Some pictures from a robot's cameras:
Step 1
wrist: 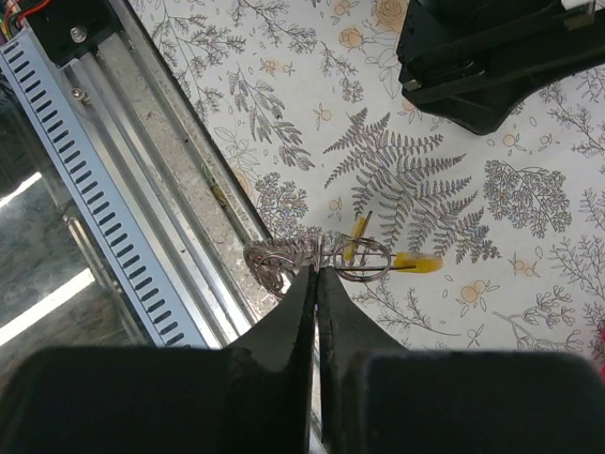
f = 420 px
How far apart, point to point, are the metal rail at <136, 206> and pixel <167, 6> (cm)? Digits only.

17.5

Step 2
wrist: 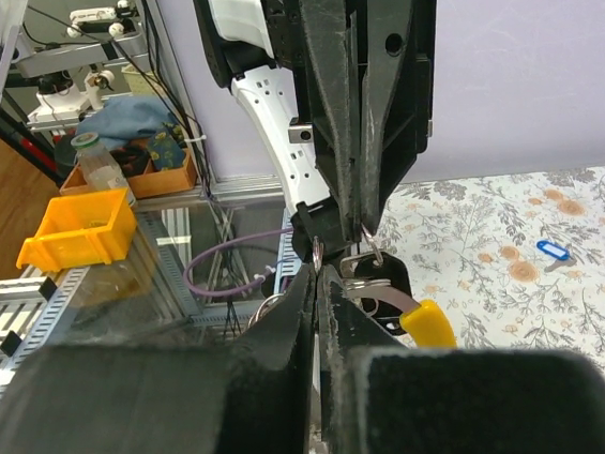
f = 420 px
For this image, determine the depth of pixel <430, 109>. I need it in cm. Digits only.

21.4

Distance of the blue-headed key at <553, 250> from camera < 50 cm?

No.

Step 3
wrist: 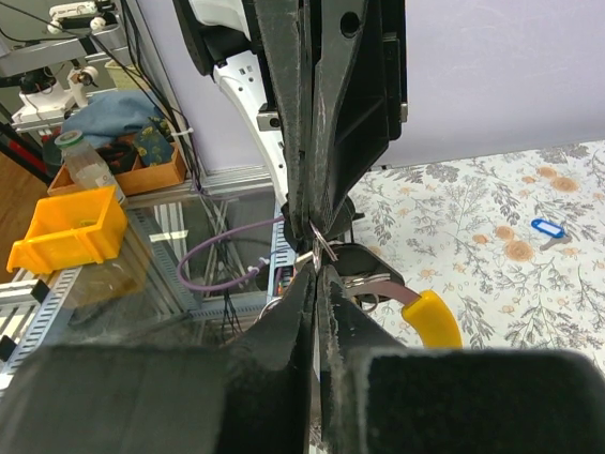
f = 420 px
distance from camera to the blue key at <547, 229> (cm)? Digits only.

60.3

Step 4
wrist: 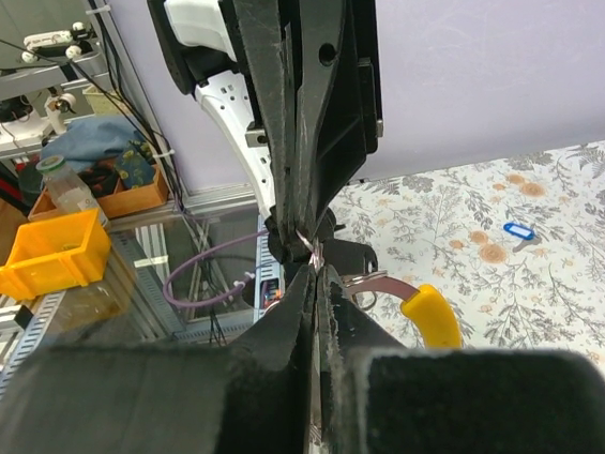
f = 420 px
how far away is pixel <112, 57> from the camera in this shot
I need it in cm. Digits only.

69.5

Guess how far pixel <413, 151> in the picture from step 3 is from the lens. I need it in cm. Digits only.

83.9

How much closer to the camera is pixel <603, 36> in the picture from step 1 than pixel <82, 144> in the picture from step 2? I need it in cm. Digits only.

58.8

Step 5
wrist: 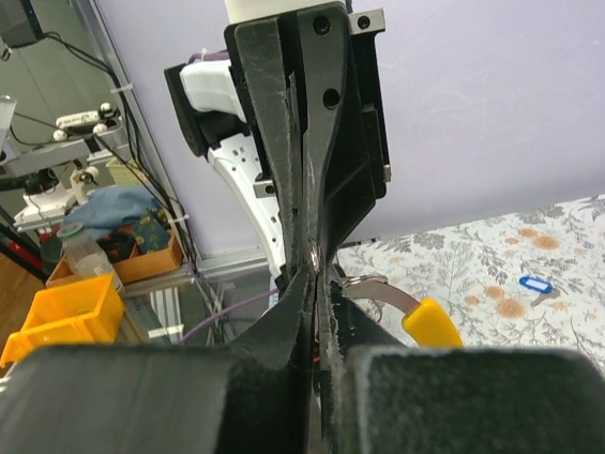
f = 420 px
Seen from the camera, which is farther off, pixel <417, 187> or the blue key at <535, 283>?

pixel <417, 187>

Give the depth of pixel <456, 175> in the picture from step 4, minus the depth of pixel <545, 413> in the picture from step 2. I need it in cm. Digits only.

75.5

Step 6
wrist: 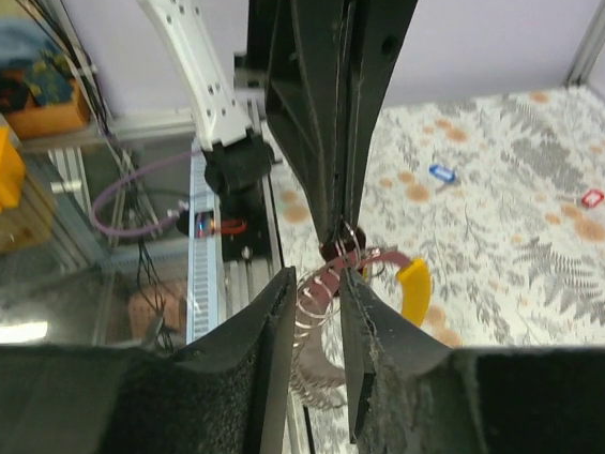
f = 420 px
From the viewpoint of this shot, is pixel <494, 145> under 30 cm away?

No.

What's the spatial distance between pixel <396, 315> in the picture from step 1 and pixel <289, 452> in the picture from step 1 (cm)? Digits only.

27.6

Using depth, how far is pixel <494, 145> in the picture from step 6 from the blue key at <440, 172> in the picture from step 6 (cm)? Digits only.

13.9

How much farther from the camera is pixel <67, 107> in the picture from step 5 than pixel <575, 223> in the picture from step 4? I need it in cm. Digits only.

155.5

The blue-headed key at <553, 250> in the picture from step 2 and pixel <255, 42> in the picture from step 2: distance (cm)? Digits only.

51.2

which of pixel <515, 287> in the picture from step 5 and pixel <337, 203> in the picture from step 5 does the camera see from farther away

pixel <515, 287> in the picture from step 5

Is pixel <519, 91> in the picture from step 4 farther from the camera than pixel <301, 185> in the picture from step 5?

Yes.

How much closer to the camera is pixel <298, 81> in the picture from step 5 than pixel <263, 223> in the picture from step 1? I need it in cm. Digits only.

15.9

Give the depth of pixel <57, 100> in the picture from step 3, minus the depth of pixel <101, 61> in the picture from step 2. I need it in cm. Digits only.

50.7

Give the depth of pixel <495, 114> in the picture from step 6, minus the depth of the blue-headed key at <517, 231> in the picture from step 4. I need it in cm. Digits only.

17.1

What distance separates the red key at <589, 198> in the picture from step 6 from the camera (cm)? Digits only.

65.3

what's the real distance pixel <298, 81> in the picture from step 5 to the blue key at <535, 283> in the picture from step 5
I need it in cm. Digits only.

58.6

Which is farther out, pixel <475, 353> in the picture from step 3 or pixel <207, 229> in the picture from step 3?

pixel <207, 229> in the picture from step 3

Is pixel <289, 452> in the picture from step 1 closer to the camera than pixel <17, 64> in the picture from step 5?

Yes.

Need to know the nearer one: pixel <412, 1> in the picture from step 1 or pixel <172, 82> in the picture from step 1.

pixel <412, 1> in the picture from step 1

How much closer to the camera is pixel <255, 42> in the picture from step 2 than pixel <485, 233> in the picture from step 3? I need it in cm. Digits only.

18.3

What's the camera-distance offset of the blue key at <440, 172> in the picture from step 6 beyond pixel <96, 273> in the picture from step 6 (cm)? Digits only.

10.5

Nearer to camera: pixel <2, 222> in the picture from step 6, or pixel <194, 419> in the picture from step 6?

pixel <194, 419> in the picture from step 6

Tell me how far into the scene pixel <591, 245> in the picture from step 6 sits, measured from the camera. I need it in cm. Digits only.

59.6

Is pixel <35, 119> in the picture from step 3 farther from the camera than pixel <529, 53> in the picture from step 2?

Yes.

